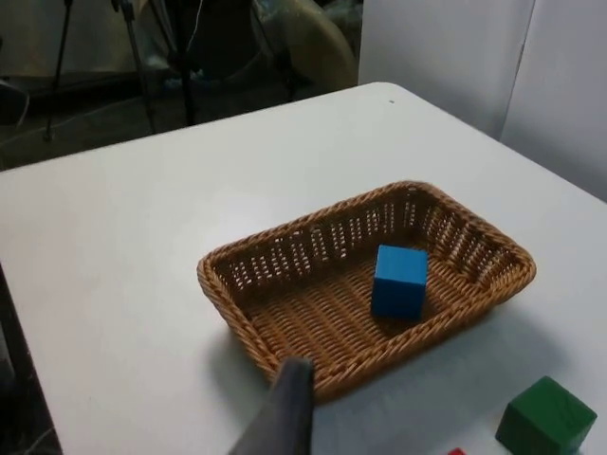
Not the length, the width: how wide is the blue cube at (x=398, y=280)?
roughly 0.048m
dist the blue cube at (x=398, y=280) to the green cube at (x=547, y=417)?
Best guess: 0.171m.
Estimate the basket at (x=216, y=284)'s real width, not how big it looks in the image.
Roughly 0.183m.
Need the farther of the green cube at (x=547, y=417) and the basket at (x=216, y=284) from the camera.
The basket is further.
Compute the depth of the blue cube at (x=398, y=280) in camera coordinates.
It's 0.548m away.
